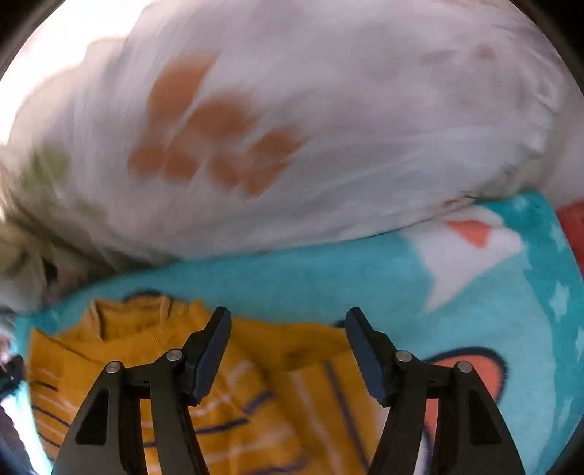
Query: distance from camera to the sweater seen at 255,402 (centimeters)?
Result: approx. 12.0cm
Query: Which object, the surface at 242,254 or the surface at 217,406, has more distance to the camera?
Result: the surface at 242,254
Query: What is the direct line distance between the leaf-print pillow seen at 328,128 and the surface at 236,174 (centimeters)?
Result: approx. 6.0cm
